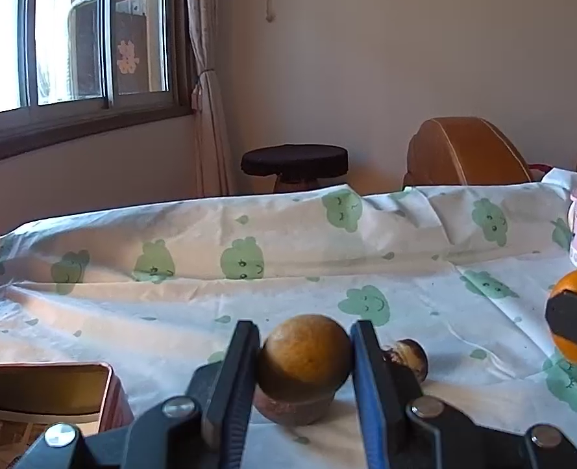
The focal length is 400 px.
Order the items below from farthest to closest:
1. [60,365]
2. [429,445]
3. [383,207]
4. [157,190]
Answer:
1. [157,190]
2. [383,207]
3. [60,365]
4. [429,445]

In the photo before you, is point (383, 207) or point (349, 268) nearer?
point (349, 268)

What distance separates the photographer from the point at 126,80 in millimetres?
1860

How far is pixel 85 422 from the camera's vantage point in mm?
205

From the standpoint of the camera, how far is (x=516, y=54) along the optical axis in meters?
2.038

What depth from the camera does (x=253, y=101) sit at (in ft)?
8.290

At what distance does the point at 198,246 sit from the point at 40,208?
3.787ft

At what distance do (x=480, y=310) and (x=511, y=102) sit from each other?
7.922ft

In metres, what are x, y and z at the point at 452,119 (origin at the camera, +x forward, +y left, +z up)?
(1.472, -0.663, 0.470)

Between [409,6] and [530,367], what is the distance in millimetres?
2482

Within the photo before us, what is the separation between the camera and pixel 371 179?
2534mm

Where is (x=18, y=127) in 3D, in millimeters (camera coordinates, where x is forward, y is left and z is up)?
(1144, 970, 377)

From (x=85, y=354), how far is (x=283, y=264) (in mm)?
210

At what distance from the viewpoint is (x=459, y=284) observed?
357 millimetres

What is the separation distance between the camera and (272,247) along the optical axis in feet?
1.331

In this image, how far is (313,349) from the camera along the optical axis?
10.3 cm

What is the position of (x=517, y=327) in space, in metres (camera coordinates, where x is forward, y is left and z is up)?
(0.278, -0.186, -0.076)

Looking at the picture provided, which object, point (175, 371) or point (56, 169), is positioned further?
point (56, 169)

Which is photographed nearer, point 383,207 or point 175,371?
point 175,371

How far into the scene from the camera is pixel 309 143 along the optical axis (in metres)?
2.544

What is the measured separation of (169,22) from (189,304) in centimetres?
222.4

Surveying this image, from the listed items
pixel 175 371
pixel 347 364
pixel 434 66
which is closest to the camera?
pixel 347 364

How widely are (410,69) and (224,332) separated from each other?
93.72 inches
